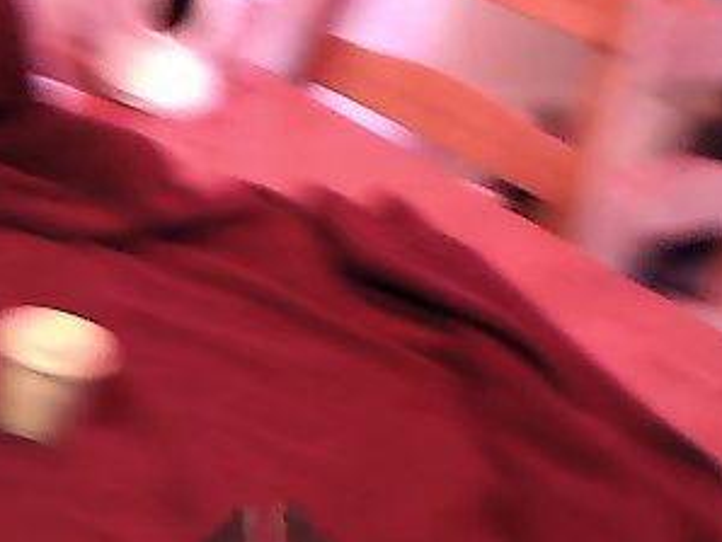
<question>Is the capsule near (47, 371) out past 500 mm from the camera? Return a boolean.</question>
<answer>false</answer>
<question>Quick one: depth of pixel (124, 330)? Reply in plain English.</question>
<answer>479 mm, roughly.</answer>
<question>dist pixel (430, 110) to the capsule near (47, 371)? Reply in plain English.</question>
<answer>I get 662 mm.</answer>
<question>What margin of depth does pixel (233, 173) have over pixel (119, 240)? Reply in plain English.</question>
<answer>That's about 153 mm.</answer>
